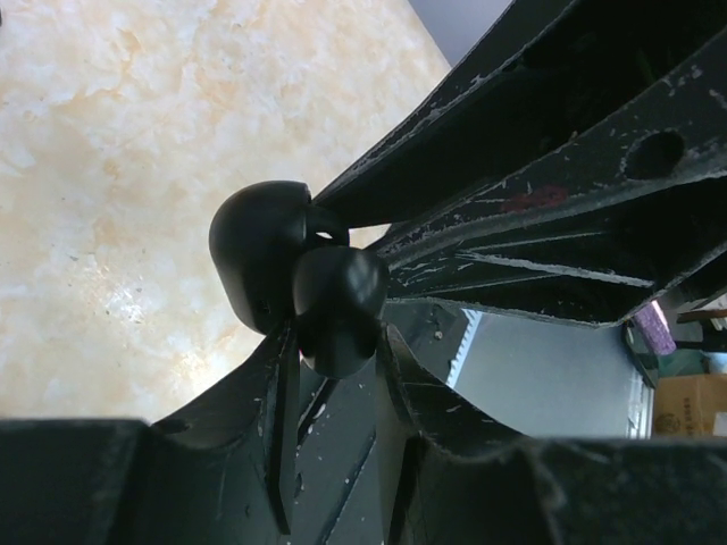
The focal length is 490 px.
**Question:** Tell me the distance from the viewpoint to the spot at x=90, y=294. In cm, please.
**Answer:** 30.9 cm

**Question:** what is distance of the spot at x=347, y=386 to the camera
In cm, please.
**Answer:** 43.7 cm

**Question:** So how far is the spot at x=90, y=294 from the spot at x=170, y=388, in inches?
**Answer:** 3.3 in

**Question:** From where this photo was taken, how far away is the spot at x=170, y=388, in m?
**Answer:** 0.330 m

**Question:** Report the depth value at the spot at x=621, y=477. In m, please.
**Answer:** 0.034 m

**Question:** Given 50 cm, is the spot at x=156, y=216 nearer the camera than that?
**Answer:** yes

